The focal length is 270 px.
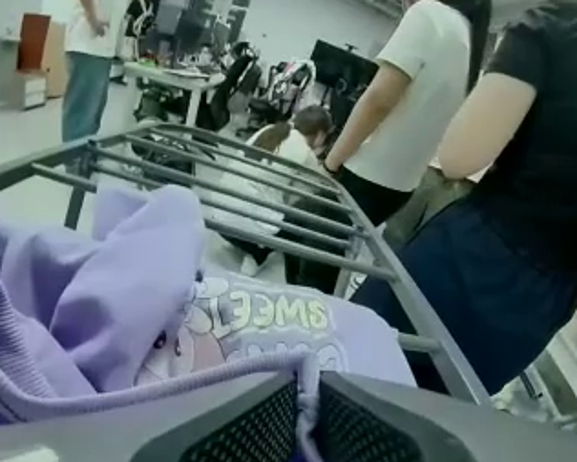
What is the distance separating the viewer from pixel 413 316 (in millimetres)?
243

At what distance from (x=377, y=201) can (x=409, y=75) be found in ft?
1.14

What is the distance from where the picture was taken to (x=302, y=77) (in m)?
3.25

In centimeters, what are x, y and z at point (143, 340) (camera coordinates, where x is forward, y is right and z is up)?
(14.1, -8.3, -6.1)

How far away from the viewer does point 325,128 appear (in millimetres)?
1462

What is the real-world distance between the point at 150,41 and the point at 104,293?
247.5cm

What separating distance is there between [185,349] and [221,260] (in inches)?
55.25

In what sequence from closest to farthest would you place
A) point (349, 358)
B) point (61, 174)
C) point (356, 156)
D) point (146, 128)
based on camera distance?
point (349, 358), point (61, 174), point (146, 128), point (356, 156)

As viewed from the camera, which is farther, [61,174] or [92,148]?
[92,148]

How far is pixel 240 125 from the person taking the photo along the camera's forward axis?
12.035 feet

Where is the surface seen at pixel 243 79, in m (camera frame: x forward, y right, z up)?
(2.140, -0.382, 1.267)

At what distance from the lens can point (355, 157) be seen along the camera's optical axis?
0.74 metres

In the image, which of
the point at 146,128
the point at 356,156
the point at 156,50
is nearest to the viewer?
the point at 146,128

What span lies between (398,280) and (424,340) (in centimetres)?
9.7

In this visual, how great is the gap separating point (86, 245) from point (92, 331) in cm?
5.5

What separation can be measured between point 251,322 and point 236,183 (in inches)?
45.40

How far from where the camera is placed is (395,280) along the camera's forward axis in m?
0.29

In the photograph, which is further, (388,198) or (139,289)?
(388,198)

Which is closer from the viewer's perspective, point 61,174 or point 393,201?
point 61,174

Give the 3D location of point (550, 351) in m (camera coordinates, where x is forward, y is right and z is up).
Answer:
(0.844, 1.128, -0.522)

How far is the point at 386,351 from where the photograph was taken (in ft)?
0.59

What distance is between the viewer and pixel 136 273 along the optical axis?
0.503 feet

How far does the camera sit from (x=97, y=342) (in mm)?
132
